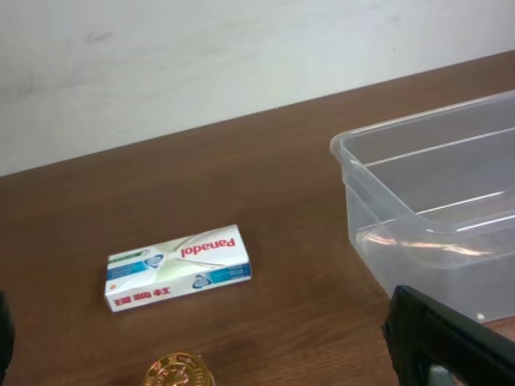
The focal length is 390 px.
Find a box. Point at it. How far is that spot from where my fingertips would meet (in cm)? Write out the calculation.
Where the fingertips would meet: at (199, 309), depth ≈ 9.5 cm
Box: at (187, 265), depth ≈ 32.7 cm
Forward = object depth - fingertip depth = 32.7 - 9.5 = 23.2 cm
Right of the fingertips ≈ -1.3 cm
Down from the fingertips ≈ 4.5 cm
Total distance = √(forward² + right² + down²) = √(23.2² + (-1.3)² + 4.5²) = 23.7 cm
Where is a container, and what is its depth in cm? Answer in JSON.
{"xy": [463, 172], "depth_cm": 33.2}
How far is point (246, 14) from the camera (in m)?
0.573
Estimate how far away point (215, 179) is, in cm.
48.8
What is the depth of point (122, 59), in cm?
58.0
